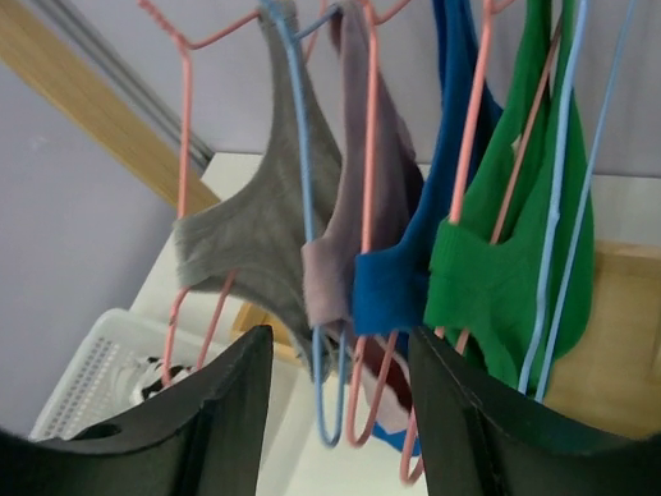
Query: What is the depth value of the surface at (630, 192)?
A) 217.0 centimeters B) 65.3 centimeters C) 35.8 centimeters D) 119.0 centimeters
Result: B)
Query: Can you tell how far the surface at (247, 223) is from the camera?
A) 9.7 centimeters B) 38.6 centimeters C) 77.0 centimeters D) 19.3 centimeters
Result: B)
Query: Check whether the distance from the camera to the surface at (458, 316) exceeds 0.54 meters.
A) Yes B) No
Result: B)
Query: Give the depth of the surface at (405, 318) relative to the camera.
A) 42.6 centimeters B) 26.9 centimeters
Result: B)
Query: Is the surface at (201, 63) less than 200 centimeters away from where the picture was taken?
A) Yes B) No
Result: A)
